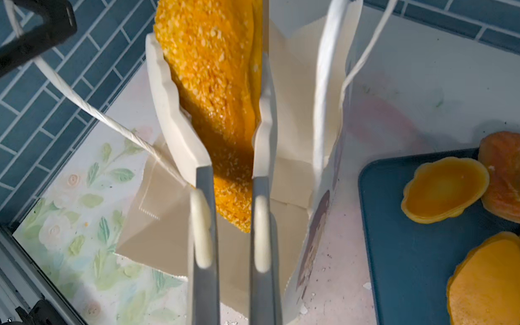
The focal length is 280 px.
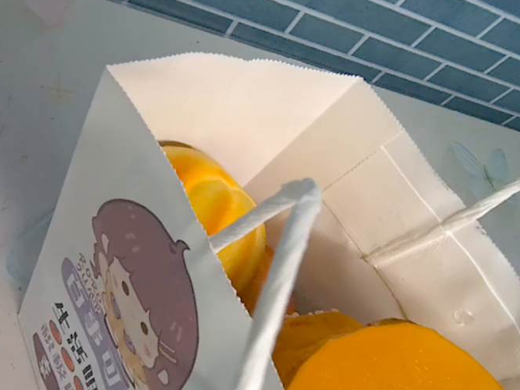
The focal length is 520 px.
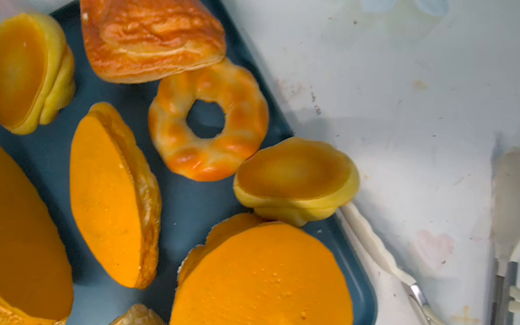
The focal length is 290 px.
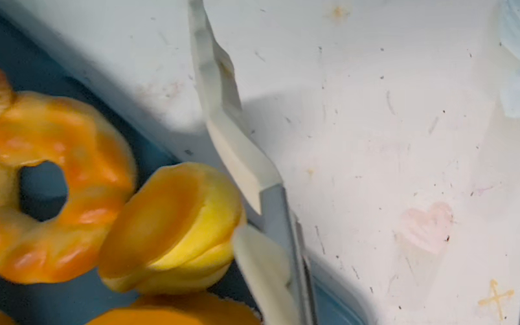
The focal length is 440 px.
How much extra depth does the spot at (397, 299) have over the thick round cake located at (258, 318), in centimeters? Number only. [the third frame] 11.2
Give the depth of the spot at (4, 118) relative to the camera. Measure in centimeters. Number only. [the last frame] 32.5
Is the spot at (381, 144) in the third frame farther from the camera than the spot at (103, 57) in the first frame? No
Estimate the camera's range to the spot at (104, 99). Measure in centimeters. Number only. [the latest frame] 33.6
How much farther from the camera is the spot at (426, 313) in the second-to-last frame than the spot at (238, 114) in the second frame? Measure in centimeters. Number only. 6.2
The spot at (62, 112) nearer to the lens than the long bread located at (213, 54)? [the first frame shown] No
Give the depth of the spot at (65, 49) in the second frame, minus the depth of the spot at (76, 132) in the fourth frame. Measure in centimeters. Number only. 17.7
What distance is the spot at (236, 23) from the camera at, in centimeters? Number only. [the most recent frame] 33.6
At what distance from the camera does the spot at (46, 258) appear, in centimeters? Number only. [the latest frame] 30.6
